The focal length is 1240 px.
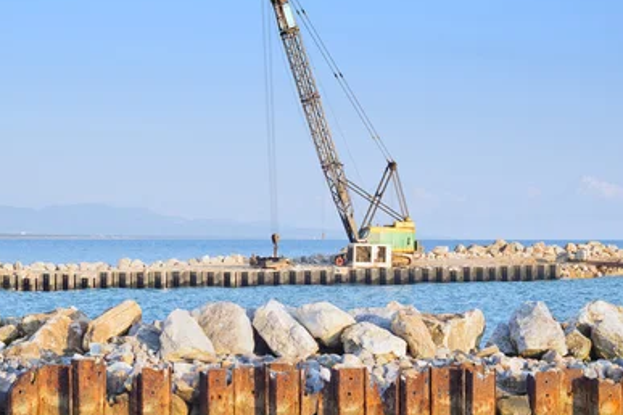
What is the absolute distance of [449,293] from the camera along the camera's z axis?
5427 centimetres

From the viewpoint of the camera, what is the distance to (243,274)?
6091 centimetres

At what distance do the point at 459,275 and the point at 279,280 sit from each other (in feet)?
32.0

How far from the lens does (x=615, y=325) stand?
2020 centimetres

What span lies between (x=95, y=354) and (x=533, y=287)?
44.2m

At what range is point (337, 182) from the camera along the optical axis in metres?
68.8

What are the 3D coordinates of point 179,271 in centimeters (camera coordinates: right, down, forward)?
(-662, 319, 6200)

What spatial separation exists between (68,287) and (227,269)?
1105 centimetres

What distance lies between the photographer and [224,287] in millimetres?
59247

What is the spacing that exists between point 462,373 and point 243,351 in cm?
453

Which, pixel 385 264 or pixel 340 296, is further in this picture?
pixel 385 264

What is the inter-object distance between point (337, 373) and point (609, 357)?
19.7 ft

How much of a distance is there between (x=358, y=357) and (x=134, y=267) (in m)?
47.6

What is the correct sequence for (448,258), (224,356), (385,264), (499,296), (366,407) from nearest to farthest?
(366,407)
(224,356)
(499,296)
(385,264)
(448,258)

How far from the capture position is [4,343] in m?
20.2

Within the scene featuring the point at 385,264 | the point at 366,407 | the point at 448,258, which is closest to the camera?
the point at 366,407

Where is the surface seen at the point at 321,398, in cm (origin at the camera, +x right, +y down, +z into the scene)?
(12, 247, 1608)

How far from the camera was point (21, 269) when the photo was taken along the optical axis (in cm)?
6345

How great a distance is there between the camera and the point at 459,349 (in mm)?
20286

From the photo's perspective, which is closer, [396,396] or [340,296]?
[396,396]

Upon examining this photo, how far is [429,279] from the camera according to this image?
63.1 m

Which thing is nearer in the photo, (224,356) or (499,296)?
(224,356)

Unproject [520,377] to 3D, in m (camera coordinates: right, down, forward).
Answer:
(2.90, 2.35, 17.23)
